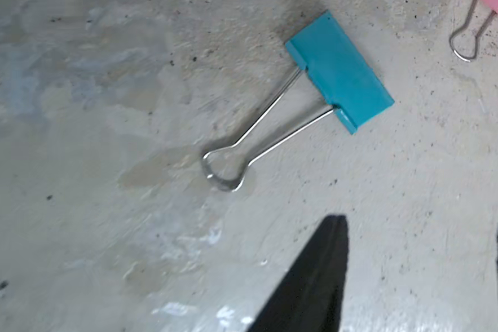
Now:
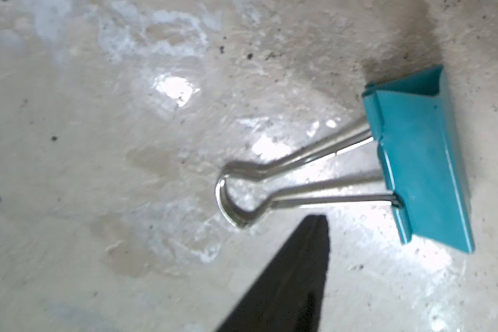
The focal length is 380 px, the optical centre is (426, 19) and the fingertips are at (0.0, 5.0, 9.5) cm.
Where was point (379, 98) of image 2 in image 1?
[297, 44]
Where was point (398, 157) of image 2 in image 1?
[326, 78]
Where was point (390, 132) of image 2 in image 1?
[311, 61]
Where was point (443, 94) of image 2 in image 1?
[336, 26]
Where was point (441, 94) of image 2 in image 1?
[336, 26]
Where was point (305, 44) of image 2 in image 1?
[231, 34]
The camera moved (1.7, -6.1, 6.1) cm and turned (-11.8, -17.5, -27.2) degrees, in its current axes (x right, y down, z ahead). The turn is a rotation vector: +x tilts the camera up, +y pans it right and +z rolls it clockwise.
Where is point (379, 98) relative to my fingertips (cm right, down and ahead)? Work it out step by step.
Match in image 1: (297, 44)
Lens distortion: small
Corrected for the turn = (297, 44) rotated by (11.8, 17.5, 27.2) degrees = (434, -65)
Disparity in y = -65 − 98 = -163 px
Pixels from centre = -65 − 19 = -84 px
Depth = (focal length × move down − pixels from centre × move ahead) ÷ disparity = (380 × (-6.1) − (-84) × 6.1) ÷ (-163) = (-2318 − (-512.4)) ÷ (-163) = -1805.6 ÷ (-163) = 11.1 cm
Right of the camera = (x − centre x) × depth ÷ focal length = (379 − 426) × 11.1 ÷ 380 = -1.4 cm
Down from the camera = (y − centre y) × depth ÷ focal length = (98 − 19) × 11.1 ÷ 380 = 2.3 cm
From the fingertips = (right, down, depth) − fingertips = (-1.4, 2.3, 11.1) − (0.0, 5.0, 9.5) = (-1.4, -2.7, 1.6) cm
Is that point where the fingertips would close? no
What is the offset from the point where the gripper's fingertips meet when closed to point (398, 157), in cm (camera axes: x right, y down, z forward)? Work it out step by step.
Match in image 1: (326, 78)
Lens distortion: small
Corrected for the turn = (326, 78) rotated by (11.8, 17.5, 27.2) degrees = (443, -23)
Disparity in y = -23 − 157 = -180 px
Pixels from centre = -23 − 19 = -42 px
Depth = (focal length × move down − pixels from centre × move ahead) ÷ disparity = (380 × (-6.1) − (-42) × 6.1) ÷ (-180) = (-2318 − (-256.2)) ÷ (-180) = -2061.8 ÷ (-180) = 11.5 cm
Right of the camera ≈ -0.8 cm
Down from the camera ≈ 3.9 cm
From the fingertips = (right, down, depth) − fingertips = (-0.8, 3.9, 11.5) − (0.0, 5.0, 9.5) = (-0.8, -1.1, 2.0) cm
Is that point where the fingertips would close? no
